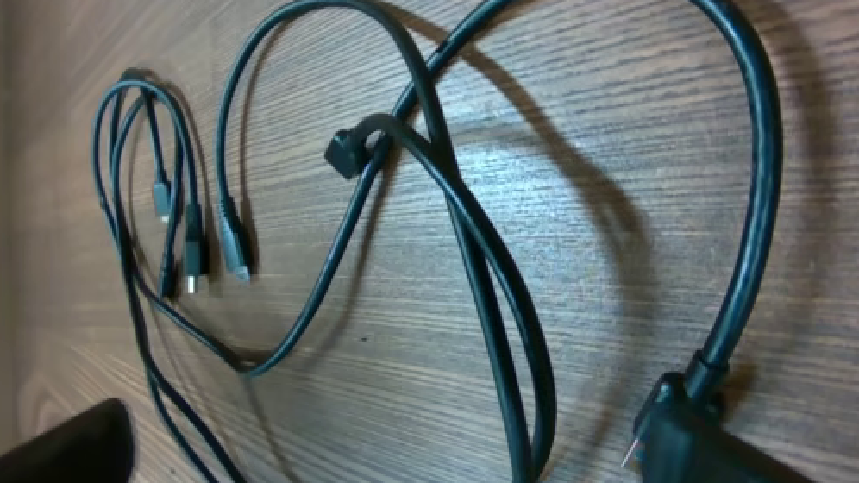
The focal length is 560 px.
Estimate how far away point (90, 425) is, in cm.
8.0
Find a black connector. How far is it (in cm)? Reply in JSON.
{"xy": [231, 232], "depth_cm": 29.4}
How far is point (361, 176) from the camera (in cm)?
22.0
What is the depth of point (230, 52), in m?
0.308
